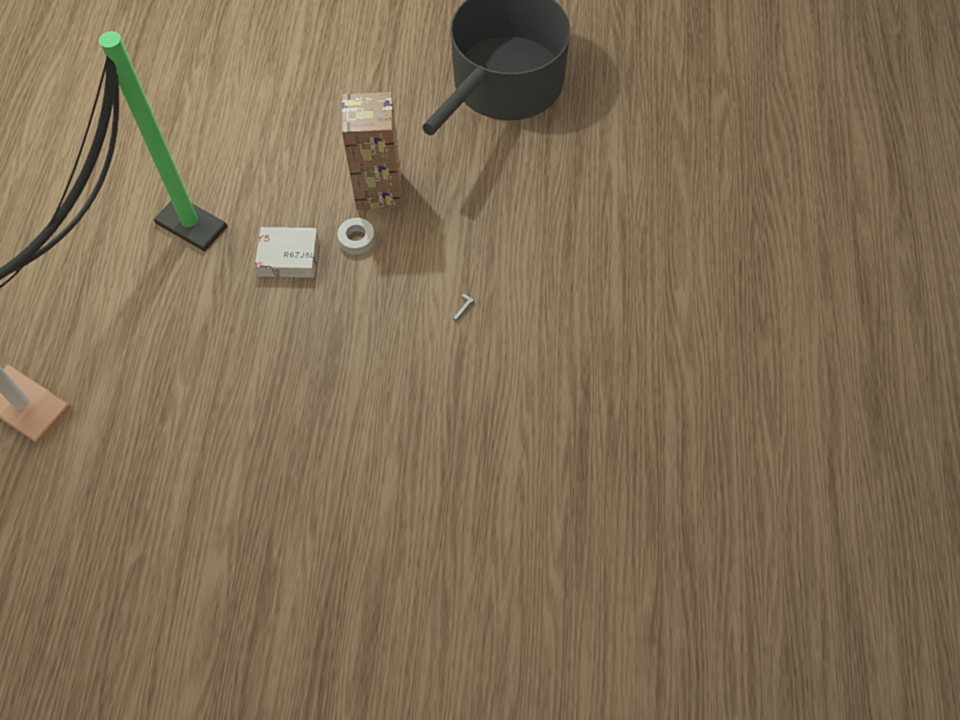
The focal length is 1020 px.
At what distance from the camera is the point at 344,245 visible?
1611mm

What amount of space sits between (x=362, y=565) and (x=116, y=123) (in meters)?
0.683

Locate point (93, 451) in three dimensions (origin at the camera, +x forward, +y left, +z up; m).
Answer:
(1.470, 0.557, -0.132)

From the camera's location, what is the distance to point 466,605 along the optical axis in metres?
1.364

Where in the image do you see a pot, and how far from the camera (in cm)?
[507, 50], 181.9 cm

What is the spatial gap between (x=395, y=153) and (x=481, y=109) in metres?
0.257

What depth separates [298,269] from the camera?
1.584 metres

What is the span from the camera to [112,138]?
138.3 cm

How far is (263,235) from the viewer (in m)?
1.607

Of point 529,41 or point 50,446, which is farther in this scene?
point 529,41

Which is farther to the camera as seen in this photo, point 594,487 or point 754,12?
point 754,12

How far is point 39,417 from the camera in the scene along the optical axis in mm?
1479

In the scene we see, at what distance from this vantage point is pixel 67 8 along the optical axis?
1878 millimetres

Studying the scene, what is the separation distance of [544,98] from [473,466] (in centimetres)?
66.6

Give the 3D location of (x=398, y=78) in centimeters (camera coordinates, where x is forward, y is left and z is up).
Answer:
(179.5, 14.4, 49.6)

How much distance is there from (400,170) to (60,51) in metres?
0.680

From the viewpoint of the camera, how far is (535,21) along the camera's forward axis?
1.789 meters

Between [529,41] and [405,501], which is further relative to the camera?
[529,41]
